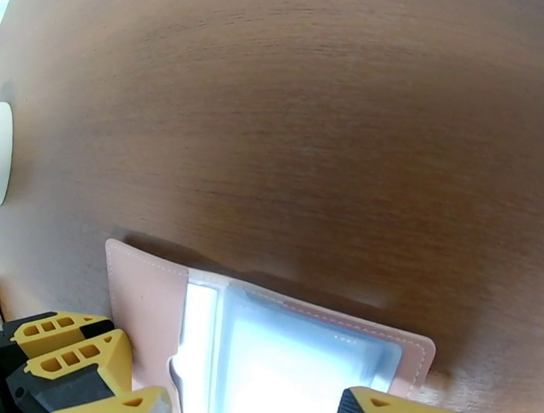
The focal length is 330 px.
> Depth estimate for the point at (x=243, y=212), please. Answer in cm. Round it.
That's 13 cm.
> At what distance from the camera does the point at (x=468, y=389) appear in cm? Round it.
I'd estimate 9 cm.
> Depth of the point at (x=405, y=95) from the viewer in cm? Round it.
Approximately 10 cm.
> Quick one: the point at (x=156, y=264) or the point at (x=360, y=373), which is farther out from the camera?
The point at (x=156, y=264).
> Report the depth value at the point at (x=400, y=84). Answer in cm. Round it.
That's 10 cm.
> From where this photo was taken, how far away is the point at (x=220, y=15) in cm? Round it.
Around 12 cm.
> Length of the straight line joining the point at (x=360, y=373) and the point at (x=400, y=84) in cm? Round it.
10 cm
